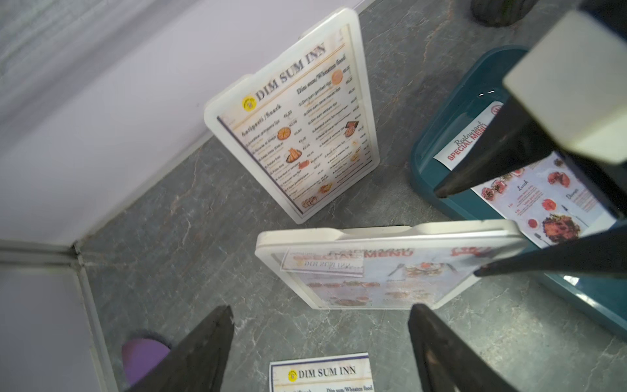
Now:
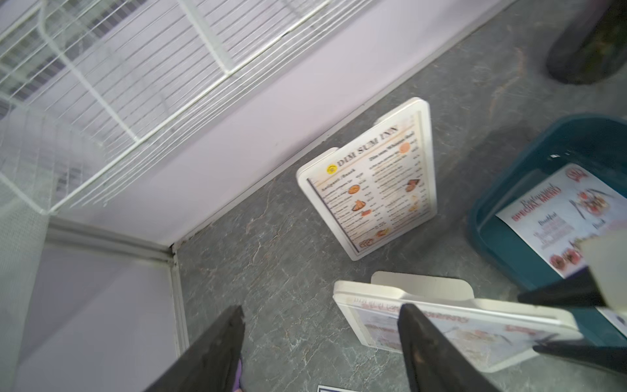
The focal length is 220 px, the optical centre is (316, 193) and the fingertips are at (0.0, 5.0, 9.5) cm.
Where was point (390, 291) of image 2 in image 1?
[323, 234]
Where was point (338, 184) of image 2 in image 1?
[262, 126]
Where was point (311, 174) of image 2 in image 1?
[221, 110]
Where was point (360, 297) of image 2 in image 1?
[289, 246]
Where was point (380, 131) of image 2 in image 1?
[305, 50]
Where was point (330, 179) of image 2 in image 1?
[250, 118]
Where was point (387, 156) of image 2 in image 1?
[318, 89]
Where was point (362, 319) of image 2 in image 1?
[302, 279]
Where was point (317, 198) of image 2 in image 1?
[239, 146]
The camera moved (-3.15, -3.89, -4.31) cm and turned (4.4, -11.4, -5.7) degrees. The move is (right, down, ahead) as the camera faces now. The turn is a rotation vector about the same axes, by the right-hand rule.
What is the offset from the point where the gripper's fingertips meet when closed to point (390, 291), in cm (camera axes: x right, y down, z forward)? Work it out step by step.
Same point in image 1: (323, 234)
Lens distortion: small, but non-square pixels can throw off triangulation
Depth by eye ≈ 18.7 cm
Right of the camera ≈ 6.3 cm
Down from the camera ≈ 7.8 cm
From the fingertips = (right, down, depth) − fingertips = (6.3, 7.8, 18.7) − (0.0, 5.0, 9.5) = (6.3, 2.8, 9.2) cm
Would closing now pinch that exact spot? no
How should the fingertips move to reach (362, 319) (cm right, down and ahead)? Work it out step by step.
Same point in image 1: (302, 279)
Lens distortion: small
Corrected for the turn = (302, 279) rotated by (-4.4, 11.4, 5.7) degrees = (336, 300)
Disparity in x = 336 − 362 = -26 px
Pixels from centre = 336 − 316 = 20 px
Depth = (focal length × move right − pixels from centre × move ahead) ÷ disparity = (220 × (-3.15) − 20 × (-4.31)) ÷ (-26) = (-693 − (-86.2)) ÷ (-26) = -606.8 ÷ (-26) = 23.3 cm
Right of the camera ≈ 4.9 cm
Down from the camera ≈ 12.5 cm
From the fingertips = (right, down, depth) − fingertips = (4.9, 12.5, 23.3) − (0.0, 5.0, 9.5) = (4.9, 7.5, 13.8) cm
Would closing now pinch that exact spot? no
